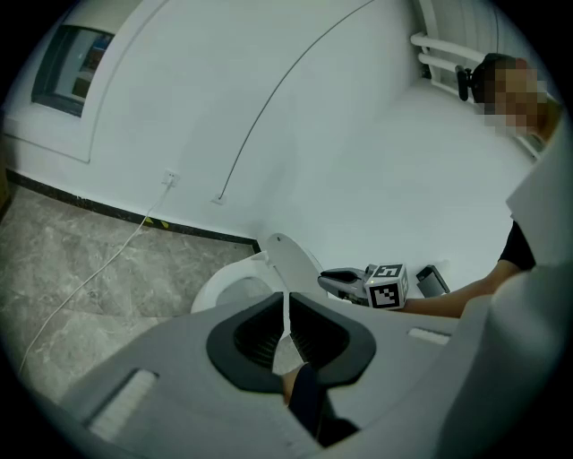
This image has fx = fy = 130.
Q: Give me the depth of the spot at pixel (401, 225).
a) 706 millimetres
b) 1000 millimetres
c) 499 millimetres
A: a
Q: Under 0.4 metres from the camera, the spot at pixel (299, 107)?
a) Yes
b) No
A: b
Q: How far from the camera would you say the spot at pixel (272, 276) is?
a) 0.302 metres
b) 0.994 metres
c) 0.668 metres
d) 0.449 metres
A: c
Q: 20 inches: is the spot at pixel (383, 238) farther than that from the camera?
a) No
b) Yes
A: b
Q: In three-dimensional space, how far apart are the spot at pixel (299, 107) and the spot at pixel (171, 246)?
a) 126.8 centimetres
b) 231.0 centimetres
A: a
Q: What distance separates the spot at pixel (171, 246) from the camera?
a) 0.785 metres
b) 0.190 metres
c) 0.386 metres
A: a
